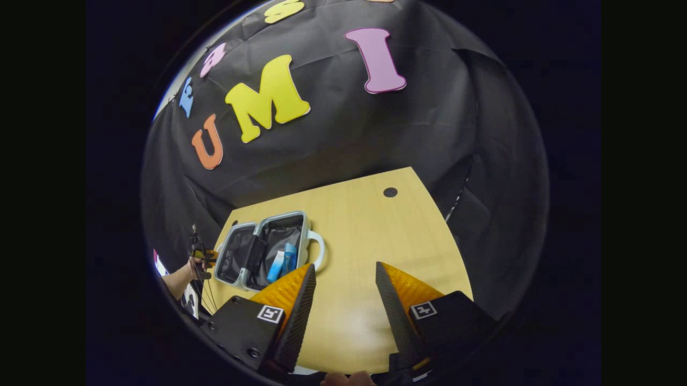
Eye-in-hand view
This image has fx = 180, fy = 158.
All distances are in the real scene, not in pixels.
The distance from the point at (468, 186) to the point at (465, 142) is 30 cm.
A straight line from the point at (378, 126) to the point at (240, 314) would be 72 cm long.
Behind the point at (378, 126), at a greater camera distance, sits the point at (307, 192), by 21 cm.
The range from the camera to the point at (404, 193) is 63 cm.
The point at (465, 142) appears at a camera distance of 62 cm.
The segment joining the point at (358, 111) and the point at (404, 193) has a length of 40 cm.
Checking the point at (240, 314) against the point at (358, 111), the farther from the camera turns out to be the point at (358, 111).
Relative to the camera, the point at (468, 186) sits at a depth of 79 cm.
